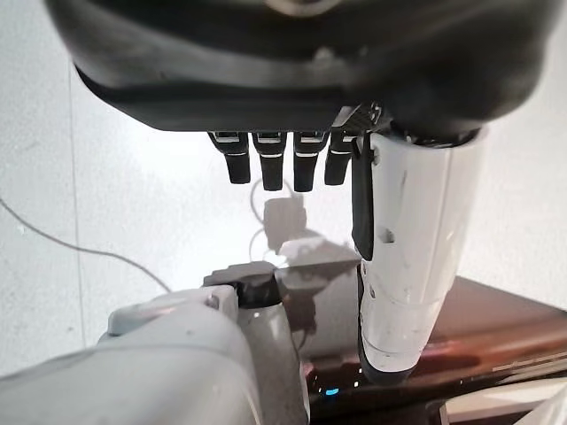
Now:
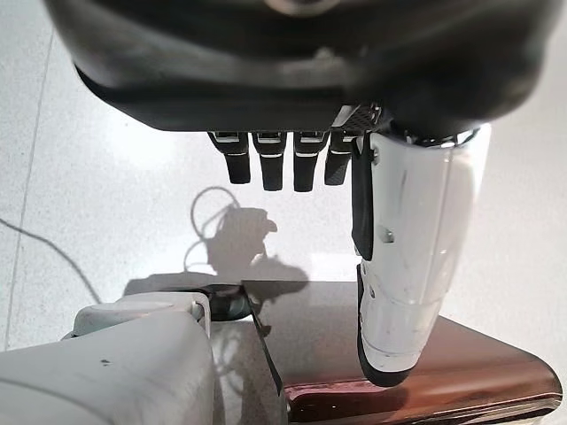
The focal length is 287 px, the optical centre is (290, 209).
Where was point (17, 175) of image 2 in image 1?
[66, 204]
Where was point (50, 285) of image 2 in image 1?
[111, 294]
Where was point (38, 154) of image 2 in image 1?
[79, 182]
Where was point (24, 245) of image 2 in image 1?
[83, 263]
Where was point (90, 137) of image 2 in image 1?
[119, 159]
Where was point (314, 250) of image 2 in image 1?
[341, 229]
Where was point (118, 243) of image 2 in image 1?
[159, 250]
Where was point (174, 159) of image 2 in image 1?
[194, 165]
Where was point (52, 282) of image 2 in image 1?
[112, 291]
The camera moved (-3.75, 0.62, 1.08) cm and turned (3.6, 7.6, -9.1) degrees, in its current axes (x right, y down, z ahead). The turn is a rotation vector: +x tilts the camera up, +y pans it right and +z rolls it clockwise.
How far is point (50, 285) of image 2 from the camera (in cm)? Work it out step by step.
Match in image 1: (111, 294)
Lens distortion: small
Without the rotation = (111, 294) rotated by (-3.6, -7.6, 9.1) degrees = (34, 287)
Parallax in x = 34 − 50 = -16 px
Pixels from centre = 34 − 290 = -256 px
Depth = (focal length × move right − pixels from centre × move ahead) / parallax = (287 × (-3.75) − (-256) × 1.08) / (-16) = (-1076.25 − (-276.48)) / (-16) = -799.77 / (-16) = 50.0 cm
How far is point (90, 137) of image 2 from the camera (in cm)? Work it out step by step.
Match in image 1: (119, 159)
Lens distortion: small
Without the rotation = (119, 159) rotated by (-3.6, -7.6, 9.1) degrees = (75, 142)
Parallax in x = 75 − 90 = -15 px
Pixels from centre = 75 − 290 = -215 px
Depth = (focal length × move right − pixels from centre × move ahead) / parallax = (287 × (-3.75) − (-215) × 1.08) / (-15) = (-1076.25 − (-232.2)) / (-15) = -844.05 / (-15) = 56.3 cm
